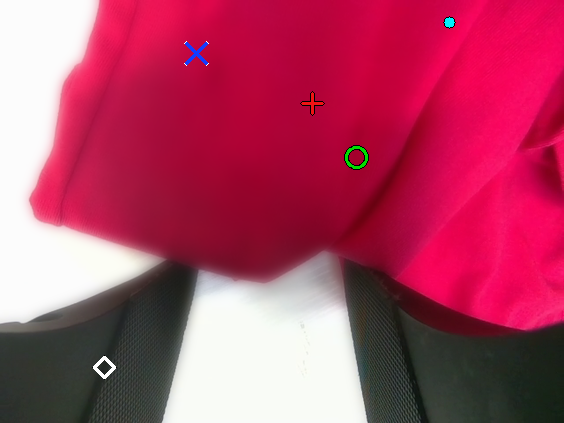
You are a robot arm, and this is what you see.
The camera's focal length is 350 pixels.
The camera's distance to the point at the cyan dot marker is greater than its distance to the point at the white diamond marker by 3 centimetres.
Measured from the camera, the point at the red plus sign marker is 11 centimetres away.
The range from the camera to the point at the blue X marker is 10 centimetres.
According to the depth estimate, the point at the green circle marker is 11 centimetres from the camera.
